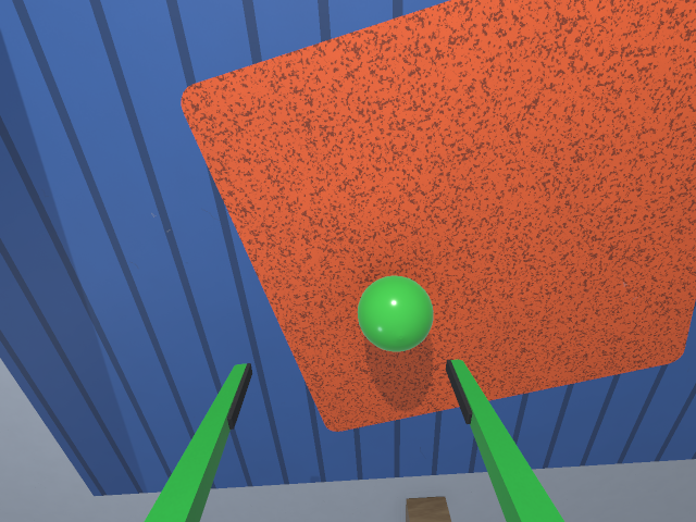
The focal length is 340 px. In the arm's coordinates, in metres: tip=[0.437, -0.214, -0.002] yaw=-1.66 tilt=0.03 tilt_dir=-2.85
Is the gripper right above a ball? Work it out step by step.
Ball: at (395, 313)
Spot straight below the gripper: (345, 276)
Gap right in the image ~ 0.025 m
Gap up in the image ~ -0.001 m
Image right, in the arm's axes = (cos(yaw), sin(yaw)) = (cos(-1.66), sin(-1.66)) = (-0.089, -0.996)
Image up, in the arm's axes = (-sin(yaw), cos(yaw)) = (0.996, -0.089)
Move = gap right * image right + gap up * image up = 0.025 * (-0.089, -0.996) + (-0.001) * (0.996, -0.089) = (-0.003, -0.025) m
New position = tip + move = (0.437, -0.214) + (-0.003, -0.025) = (0.434, -0.239) m
Distance to move = sqrt((-0.003)**2 + (-0.025)**2) = 0.025 m
Lined up (within 0.02 m)? 0.025 >= 0.02, so no
